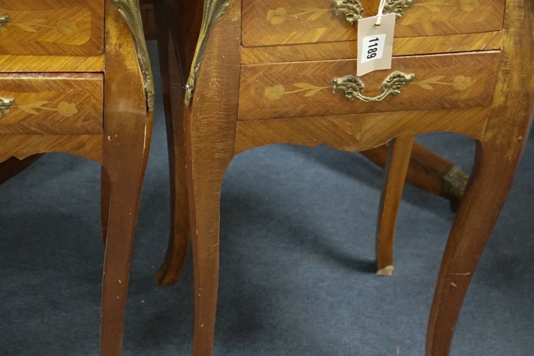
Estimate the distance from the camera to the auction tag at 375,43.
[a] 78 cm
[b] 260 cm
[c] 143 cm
[c] 143 cm
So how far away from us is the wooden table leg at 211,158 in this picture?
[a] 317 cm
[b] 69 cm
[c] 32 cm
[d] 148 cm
[d] 148 cm
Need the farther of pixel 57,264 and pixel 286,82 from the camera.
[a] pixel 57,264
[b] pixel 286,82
[a] pixel 57,264
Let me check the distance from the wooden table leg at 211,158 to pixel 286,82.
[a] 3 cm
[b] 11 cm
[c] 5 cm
[b] 11 cm
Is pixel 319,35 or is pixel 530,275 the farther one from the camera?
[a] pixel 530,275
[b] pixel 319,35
[a] pixel 530,275
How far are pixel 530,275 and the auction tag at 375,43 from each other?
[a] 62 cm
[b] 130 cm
[a] 62 cm
